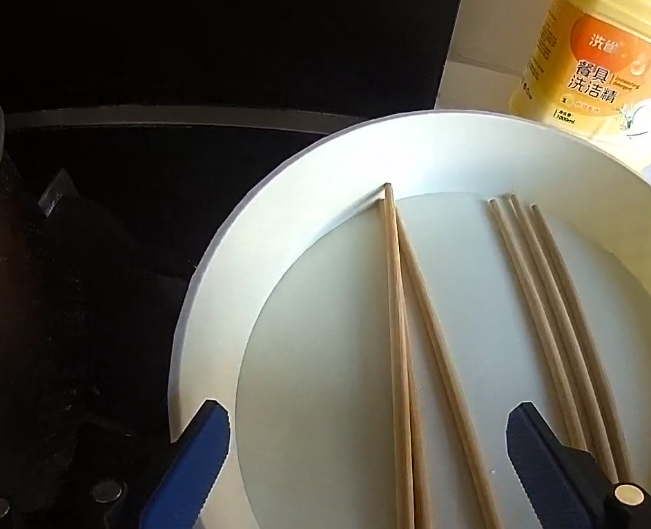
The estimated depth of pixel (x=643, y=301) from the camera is two hundred twelve millimetres.
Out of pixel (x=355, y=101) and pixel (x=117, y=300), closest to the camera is pixel (x=117, y=300).
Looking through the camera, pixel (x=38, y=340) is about one hundred twelve millimetres away.
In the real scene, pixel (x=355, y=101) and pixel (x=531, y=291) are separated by one hundred eighty-eight millimetres, point to point.
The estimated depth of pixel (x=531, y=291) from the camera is two hundred eleven millimetres.
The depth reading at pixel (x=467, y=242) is two hundred thirty-one millimetres.
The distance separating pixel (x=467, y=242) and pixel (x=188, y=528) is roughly two hundred two millimetres.
